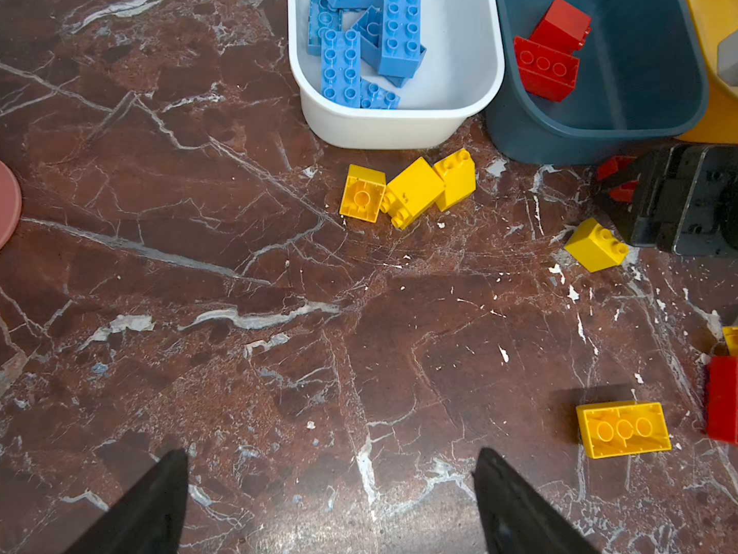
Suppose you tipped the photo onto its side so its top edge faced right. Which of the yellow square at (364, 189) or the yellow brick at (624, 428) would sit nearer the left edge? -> the yellow brick
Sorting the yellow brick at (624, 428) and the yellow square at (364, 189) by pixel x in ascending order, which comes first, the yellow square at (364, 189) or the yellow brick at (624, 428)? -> the yellow square
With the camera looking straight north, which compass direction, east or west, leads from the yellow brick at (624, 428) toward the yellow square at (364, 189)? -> west
